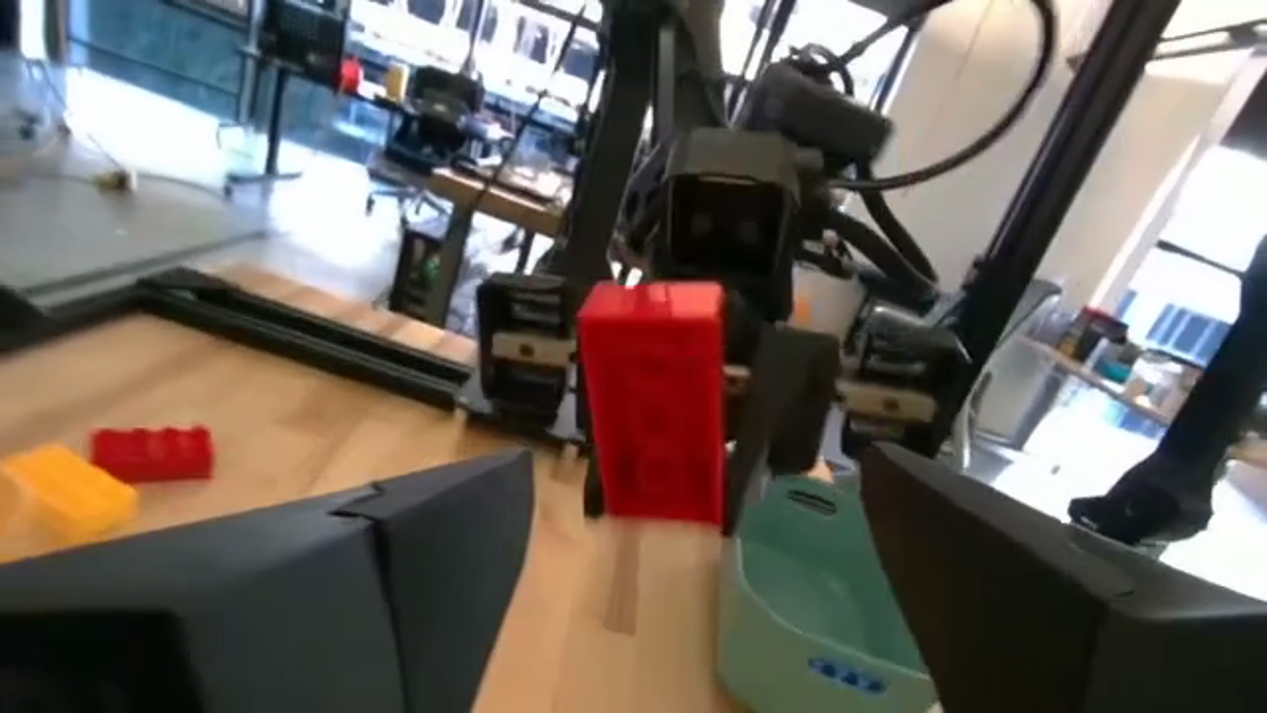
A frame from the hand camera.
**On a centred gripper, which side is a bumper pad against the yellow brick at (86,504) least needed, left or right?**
right

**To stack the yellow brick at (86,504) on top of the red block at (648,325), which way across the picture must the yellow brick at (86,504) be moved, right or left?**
right

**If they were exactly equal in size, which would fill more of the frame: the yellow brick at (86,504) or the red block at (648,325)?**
the red block

